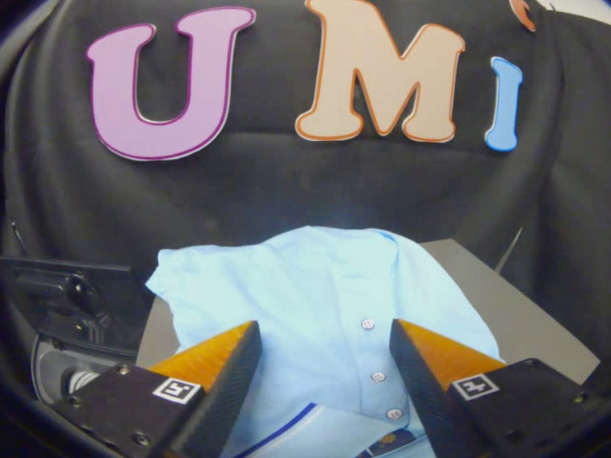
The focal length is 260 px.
What is the direct line distance between the spot at pixel (366,347) and the spot at pixel (303,104), in millimeters? Answer in a sentence. Answer: The vector from the spot at pixel (366,347) to the spot at pixel (303,104) has a length of 377 mm.
If you measured straight from the spot at pixel (285,165) to the spot at pixel (301,89) with a ruler, what would you get, in millimeters? Answer in a sentence. Answer: The straight-line distance between the spot at pixel (285,165) and the spot at pixel (301,89) is 145 mm.
I'd like the distance from the camera to the spot at pixel (502,87). Report lengths in millimeters. Answer in a sentence. Answer: From the viewpoint of this photo, the spot at pixel (502,87) is 404 mm away.
What is the depth value of the spot at pixel (303,104), in millimeters? Answer in a sentence. Answer: The distance between the lens and the spot at pixel (303,104) is 366 mm.
Tell me the distance between the camera and the spot at pixel (285,165). Report lengths in millimeters. Answer in a sentence. Answer: The spot at pixel (285,165) has a depth from the camera of 422 mm.
Is distance camera to the spot at pixel (111,227) smaller than 1100 mm? Answer: yes
How do the spot at pixel (366,347) and the spot at pixel (301,89) compare, which is closer to the camera? Answer in a sentence. Answer: Weighing the spot at pixel (366,347) against the spot at pixel (301,89) for camera distance, the nearer is the spot at pixel (366,347).
